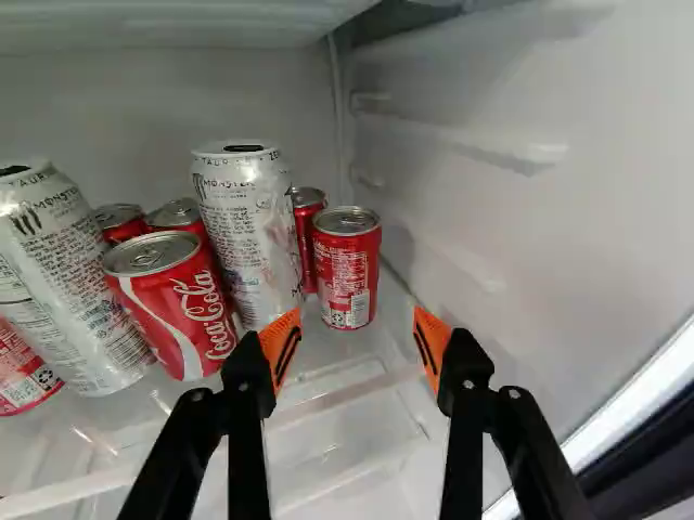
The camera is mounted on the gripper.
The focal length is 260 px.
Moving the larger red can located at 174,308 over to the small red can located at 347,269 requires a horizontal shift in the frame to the right.
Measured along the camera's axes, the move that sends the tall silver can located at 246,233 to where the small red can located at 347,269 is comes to 6.9cm right, 2.5cm down and 2.7cm forward.
